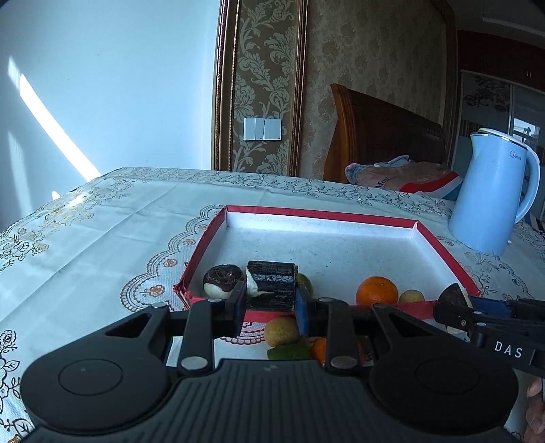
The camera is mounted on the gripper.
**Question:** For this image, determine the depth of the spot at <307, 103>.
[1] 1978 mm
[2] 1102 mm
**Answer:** [2]

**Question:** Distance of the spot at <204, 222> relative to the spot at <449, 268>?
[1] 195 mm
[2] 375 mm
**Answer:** [2]

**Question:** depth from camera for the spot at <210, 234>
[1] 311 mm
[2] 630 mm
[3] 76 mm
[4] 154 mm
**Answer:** [1]

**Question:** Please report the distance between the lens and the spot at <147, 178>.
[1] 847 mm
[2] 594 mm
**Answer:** [2]

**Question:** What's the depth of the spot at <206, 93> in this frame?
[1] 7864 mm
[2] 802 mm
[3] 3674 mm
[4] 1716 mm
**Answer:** [2]

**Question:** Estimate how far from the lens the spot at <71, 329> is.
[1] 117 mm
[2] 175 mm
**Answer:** [2]

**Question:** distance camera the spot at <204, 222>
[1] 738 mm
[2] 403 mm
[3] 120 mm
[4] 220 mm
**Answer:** [2]

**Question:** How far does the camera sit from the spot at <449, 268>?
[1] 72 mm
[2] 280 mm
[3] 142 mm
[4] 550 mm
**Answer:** [2]

